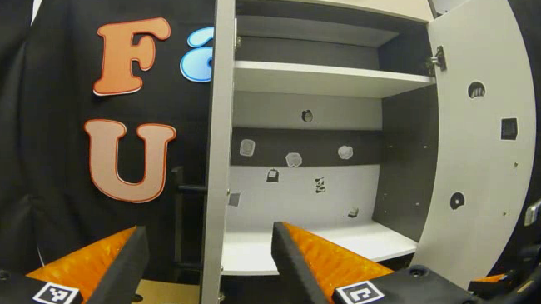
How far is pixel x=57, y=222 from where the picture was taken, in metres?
Close to 0.691 metres.
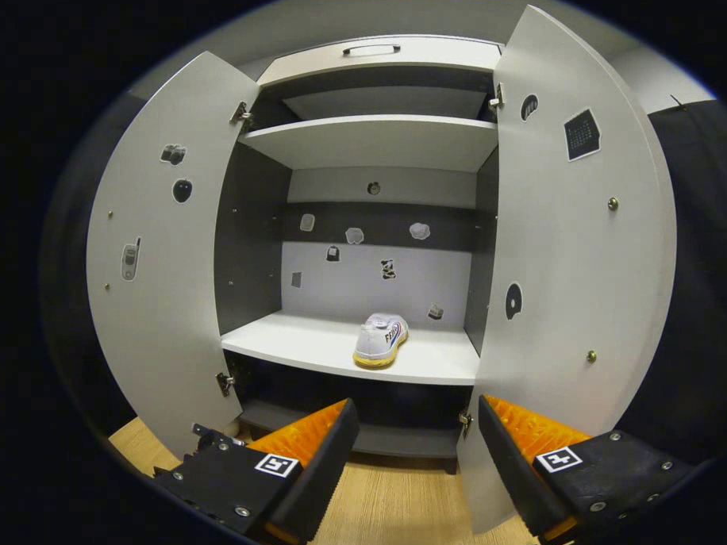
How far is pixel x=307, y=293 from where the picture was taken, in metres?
Close to 0.672 metres.
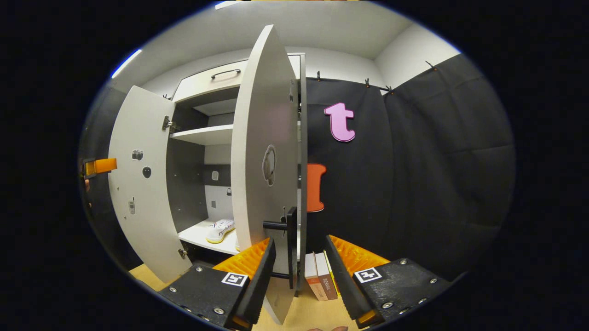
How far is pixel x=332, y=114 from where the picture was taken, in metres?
Close to 0.825 metres.
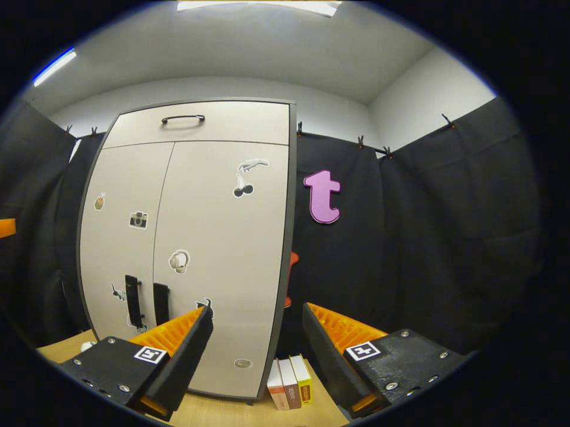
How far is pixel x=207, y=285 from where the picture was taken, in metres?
Close to 0.317 metres.
